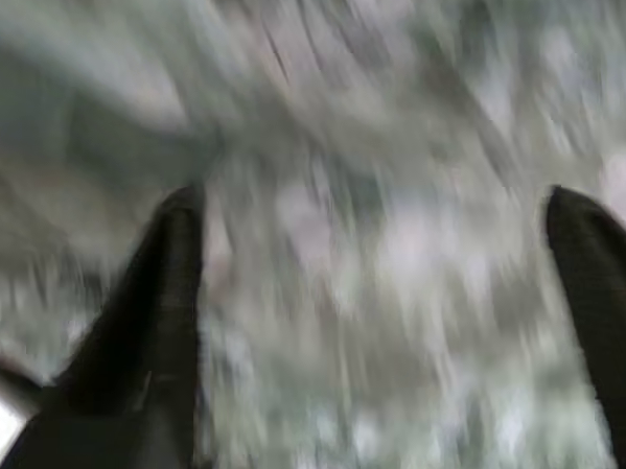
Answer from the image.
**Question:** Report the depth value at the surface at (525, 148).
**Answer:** 253 mm or so.

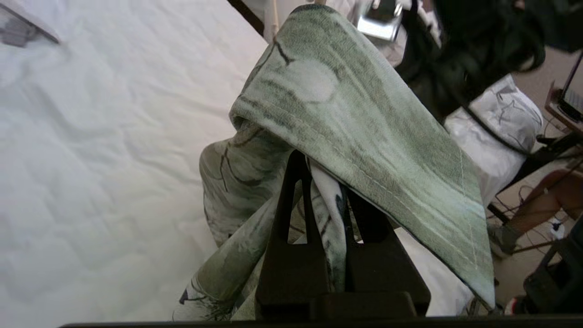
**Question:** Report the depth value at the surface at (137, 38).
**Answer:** 621 mm or so.

